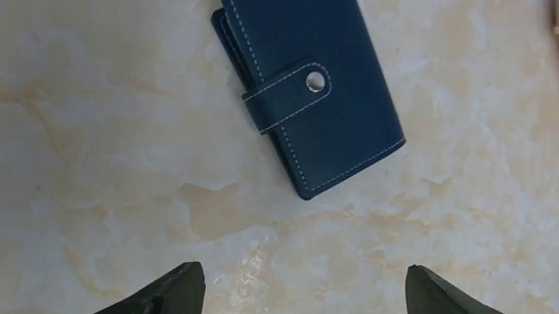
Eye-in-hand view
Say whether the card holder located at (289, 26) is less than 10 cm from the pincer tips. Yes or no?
no
